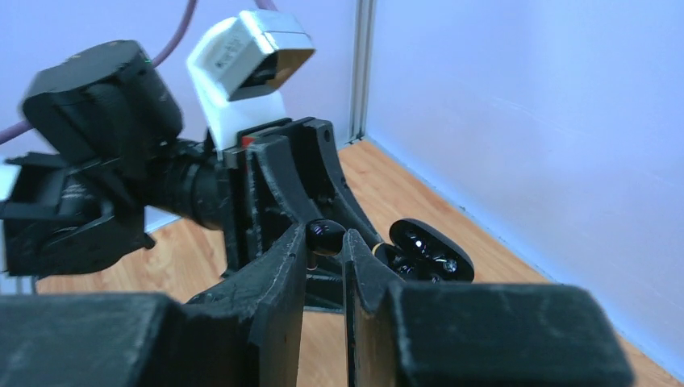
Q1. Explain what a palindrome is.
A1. A palindrome is a word or phrase that reads the same forwards and backwards.

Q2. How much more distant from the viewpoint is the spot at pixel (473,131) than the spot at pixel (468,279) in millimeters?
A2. Just about 442 millimetres.

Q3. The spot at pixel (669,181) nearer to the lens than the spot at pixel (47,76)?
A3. No

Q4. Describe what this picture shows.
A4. A dark gripper in the foreground holds a small glossy black object above a wood-toned surface, with another black robot arm and gripper beside it and pale walls behind.

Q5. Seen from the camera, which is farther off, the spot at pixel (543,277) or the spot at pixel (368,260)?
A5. The spot at pixel (543,277) lies farther out.

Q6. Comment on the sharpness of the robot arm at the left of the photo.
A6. The arm at the left looks blurred.

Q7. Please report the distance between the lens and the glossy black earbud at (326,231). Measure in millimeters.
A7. Close to 133 millimetres.

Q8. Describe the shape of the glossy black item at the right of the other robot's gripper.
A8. It has a rounded, elongated oval shape.

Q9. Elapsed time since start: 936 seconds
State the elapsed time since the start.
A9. The elapsed time is 936 seconds.

